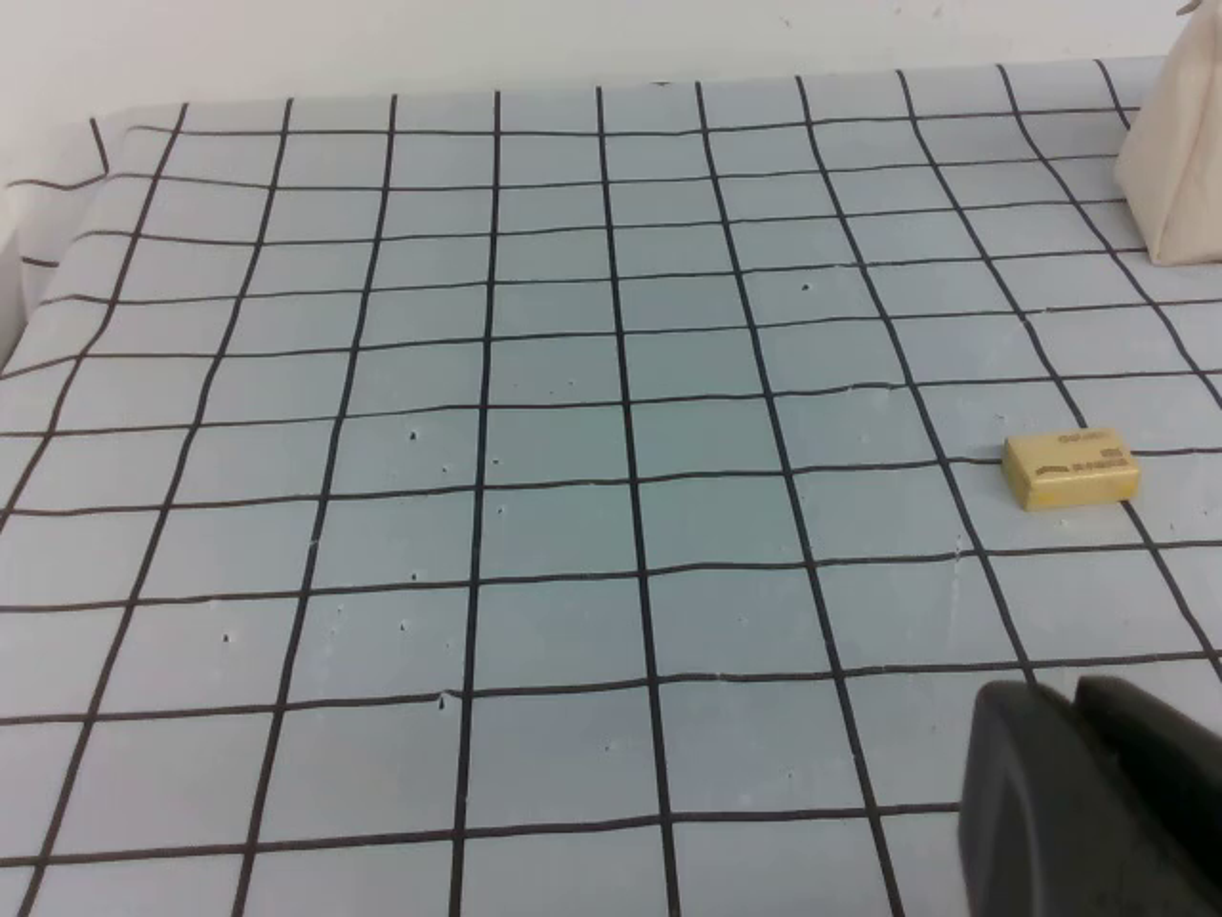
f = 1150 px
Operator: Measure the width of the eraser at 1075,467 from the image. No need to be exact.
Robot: My estimate is 2 cm.
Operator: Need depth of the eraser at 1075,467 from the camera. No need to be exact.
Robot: That's 34 cm.
